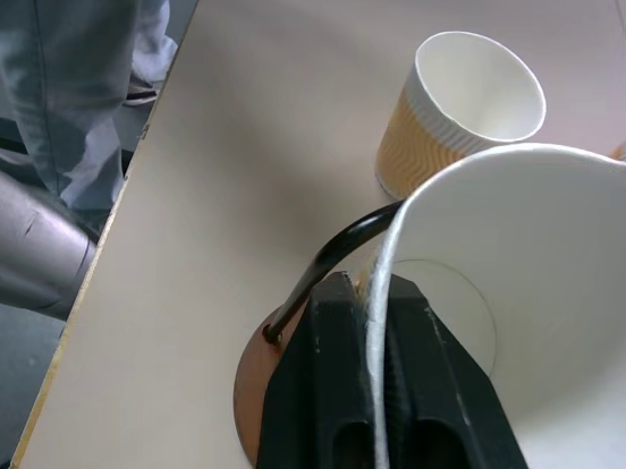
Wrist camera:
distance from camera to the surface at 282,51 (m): 0.313
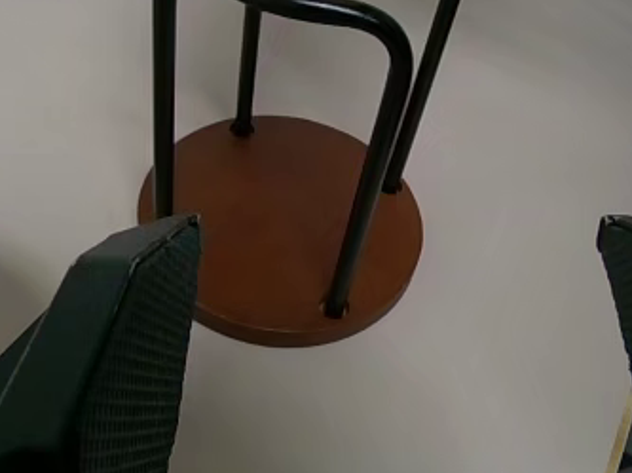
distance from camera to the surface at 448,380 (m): 0.248
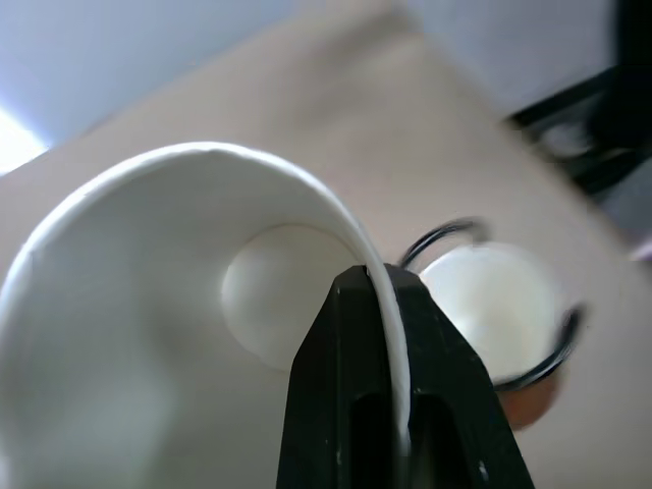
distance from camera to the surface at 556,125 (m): 0.946
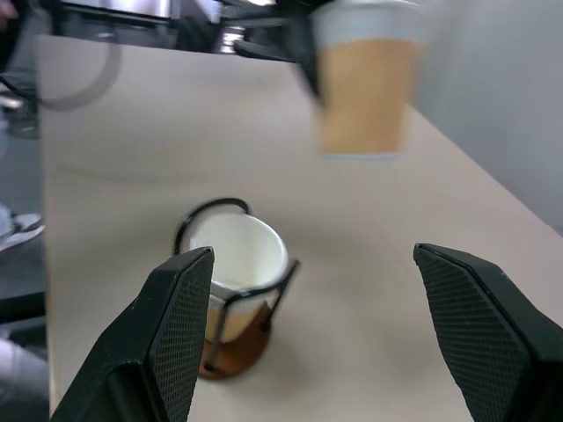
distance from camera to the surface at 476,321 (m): 0.073
